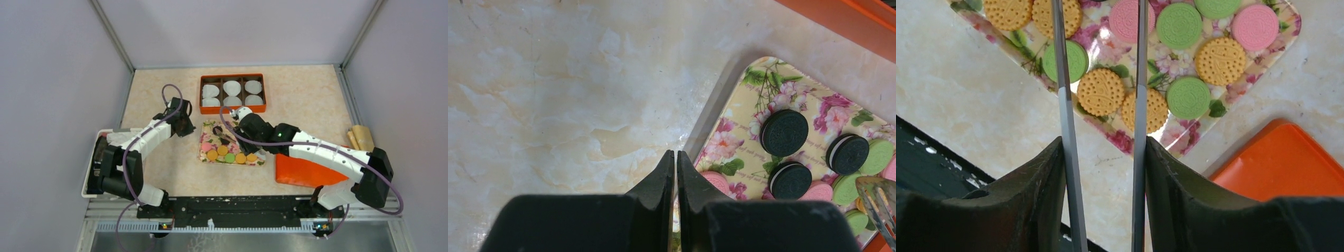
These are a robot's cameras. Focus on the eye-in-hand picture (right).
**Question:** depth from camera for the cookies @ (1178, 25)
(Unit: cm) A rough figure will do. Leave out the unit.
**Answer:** 26

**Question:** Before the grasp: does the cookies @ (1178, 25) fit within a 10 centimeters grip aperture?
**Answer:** yes

